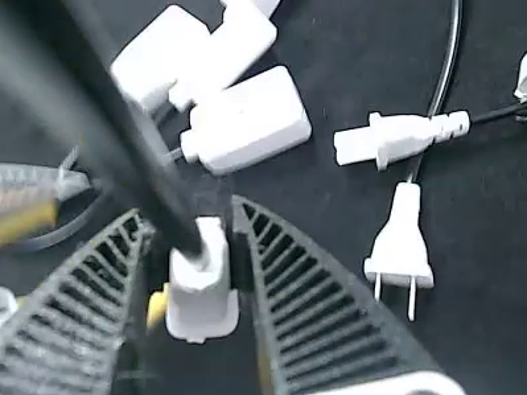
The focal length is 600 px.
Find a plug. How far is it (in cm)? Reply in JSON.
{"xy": [198, 292], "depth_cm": 11.6}
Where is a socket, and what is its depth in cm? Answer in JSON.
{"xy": [245, 122], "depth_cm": 25.9}
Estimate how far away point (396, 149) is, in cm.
23.9
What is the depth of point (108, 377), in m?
0.083
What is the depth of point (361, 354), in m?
0.087
